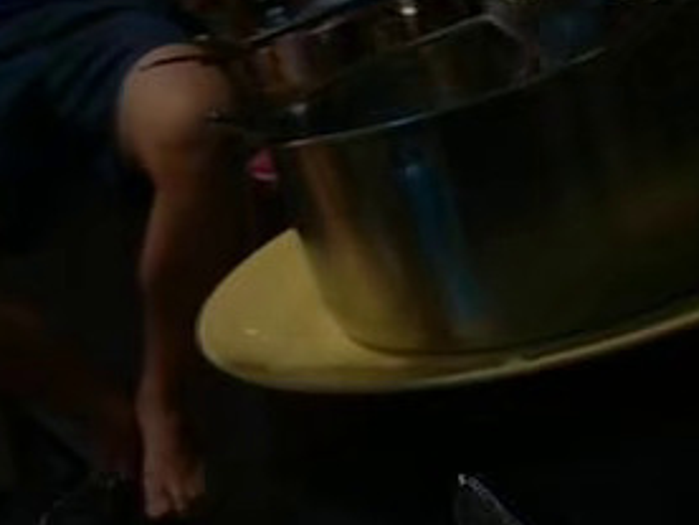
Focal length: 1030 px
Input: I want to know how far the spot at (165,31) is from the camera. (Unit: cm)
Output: Its depth is about 118.6 cm.
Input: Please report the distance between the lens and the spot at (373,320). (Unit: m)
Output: Roughly 0.292 m from the viewpoint.
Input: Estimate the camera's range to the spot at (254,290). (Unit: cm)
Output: Depth: 36.2 cm.
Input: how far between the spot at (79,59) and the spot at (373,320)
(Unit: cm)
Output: It's about 97.1 cm.
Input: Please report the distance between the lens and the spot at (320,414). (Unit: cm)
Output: Maybe 28.2 cm.
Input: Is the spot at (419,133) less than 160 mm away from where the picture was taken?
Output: no
